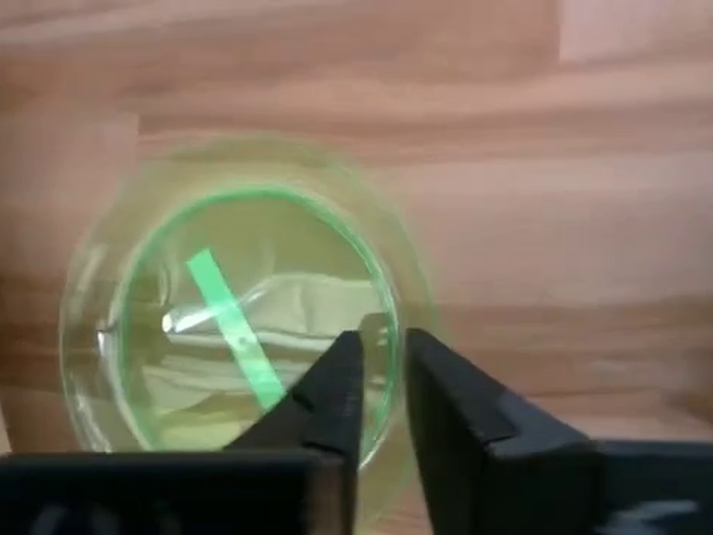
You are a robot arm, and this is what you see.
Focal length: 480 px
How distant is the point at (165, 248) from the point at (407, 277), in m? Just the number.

0.105

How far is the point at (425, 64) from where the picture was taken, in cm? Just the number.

17.5

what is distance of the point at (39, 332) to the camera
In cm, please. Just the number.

22.2

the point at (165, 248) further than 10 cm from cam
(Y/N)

Y.

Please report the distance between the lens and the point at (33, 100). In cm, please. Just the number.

22.7

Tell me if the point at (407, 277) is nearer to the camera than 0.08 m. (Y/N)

N.

